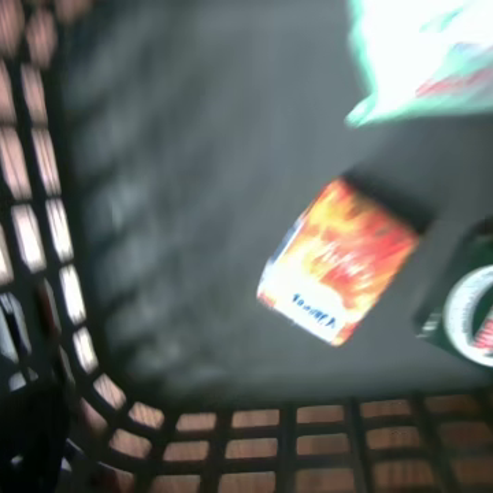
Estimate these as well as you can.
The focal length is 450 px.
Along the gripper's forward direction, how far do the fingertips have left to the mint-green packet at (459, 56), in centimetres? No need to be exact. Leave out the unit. 16
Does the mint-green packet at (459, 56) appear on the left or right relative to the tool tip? right
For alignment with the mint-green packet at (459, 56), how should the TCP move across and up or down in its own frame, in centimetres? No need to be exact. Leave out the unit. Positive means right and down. 8, -6
